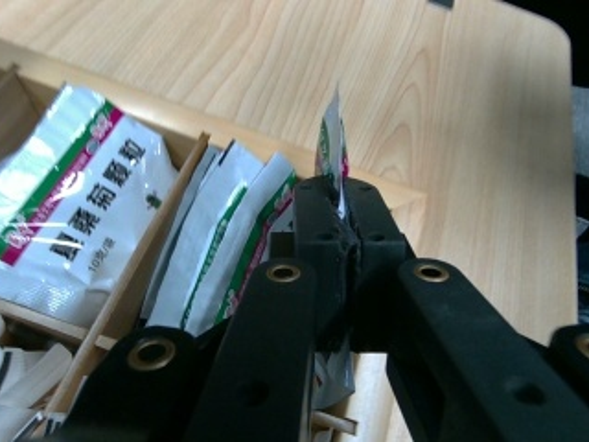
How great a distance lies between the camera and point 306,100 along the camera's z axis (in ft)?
0.826

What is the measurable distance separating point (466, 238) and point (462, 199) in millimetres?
26

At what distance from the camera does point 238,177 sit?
12.8 cm

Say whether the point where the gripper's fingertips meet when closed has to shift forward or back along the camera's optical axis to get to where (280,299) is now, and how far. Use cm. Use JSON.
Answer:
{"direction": "back", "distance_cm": 4.2}

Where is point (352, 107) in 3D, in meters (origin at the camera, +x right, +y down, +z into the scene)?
(0.037, -0.072, 0.255)

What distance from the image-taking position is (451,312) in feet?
0.214

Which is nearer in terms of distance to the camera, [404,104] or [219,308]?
[219,308]

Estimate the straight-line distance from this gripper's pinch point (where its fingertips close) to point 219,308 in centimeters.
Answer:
4.0

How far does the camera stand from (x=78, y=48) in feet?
0.795

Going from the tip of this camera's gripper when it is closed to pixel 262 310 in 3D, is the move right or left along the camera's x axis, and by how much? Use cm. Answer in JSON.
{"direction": "left", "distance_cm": 1.8}

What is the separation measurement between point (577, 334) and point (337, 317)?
4.2cm

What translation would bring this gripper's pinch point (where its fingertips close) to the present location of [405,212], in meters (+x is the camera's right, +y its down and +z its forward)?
(0.025, -0.005, 0.023)

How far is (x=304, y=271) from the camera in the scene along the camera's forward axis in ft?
0.251

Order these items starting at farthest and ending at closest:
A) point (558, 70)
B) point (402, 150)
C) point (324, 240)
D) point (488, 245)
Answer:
point (558, 70), point (402, 150), point (488, 245), point (324, 240)

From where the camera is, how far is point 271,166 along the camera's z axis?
0.130 meters

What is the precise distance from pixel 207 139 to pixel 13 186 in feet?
0.189

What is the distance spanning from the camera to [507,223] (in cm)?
23.2

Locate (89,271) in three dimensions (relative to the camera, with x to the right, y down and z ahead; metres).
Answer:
(-0.061, 0.015, 0.119)

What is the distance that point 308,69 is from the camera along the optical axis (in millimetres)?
264

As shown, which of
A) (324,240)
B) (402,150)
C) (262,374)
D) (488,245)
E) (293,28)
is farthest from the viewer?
(293,28)

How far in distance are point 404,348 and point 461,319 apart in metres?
0.018

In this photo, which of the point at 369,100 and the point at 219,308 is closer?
the point at 219,308

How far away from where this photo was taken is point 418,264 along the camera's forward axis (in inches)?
3.14

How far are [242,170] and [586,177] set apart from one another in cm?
134.2

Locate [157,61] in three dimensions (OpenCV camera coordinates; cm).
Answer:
(-8.4, -9.8, 24.7)

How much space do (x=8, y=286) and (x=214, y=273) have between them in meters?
0.053

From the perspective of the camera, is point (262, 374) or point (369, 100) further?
point (369, 100)
